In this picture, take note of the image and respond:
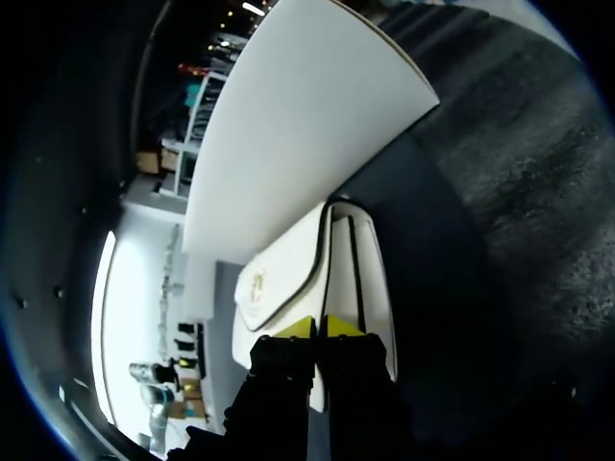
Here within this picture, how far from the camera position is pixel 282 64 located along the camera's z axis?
9.8cm

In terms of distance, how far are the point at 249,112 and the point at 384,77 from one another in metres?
0.106

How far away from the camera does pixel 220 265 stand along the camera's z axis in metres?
0.770

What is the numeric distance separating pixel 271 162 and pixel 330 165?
0.056m

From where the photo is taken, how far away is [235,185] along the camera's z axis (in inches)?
7.70

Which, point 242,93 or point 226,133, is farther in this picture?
point 226,133

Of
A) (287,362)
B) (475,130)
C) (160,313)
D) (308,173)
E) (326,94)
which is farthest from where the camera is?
(160,313)

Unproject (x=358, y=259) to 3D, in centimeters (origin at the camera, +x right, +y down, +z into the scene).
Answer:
(2.9, 1.5, 13.9)

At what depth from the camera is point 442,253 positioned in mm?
109

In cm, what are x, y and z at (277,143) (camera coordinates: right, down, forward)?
(-3.4, -8.1, 15.9)

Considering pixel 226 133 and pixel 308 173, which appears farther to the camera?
pixel 308 173

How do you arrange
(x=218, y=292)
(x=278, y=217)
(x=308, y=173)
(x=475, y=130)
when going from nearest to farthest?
(x=475, y=130)
(x=308, y=173)
(x=278, y=217)
(x=218, y=292)

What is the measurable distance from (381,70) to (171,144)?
121.69 inches

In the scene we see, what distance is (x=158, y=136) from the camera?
188.8 centimetres

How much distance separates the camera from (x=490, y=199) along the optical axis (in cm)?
8.6

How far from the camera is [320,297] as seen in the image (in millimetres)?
115

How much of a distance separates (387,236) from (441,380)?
0.364 ft

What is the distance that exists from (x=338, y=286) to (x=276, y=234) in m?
0.186

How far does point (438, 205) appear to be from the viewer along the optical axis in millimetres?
117

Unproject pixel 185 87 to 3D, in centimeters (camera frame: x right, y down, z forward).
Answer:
(-148.6, -170.3, 145.5)

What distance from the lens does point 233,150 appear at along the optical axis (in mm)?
157

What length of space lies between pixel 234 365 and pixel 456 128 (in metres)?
0.594

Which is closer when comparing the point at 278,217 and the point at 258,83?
the point at 258,83
